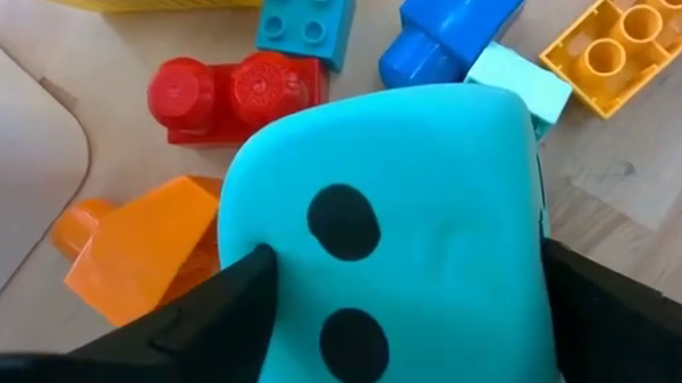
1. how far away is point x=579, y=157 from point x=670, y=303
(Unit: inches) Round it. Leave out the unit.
4
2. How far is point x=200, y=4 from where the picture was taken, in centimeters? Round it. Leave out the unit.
18
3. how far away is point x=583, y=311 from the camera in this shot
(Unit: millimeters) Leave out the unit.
78
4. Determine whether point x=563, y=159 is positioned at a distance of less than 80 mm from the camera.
no
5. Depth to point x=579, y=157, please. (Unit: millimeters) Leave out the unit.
161
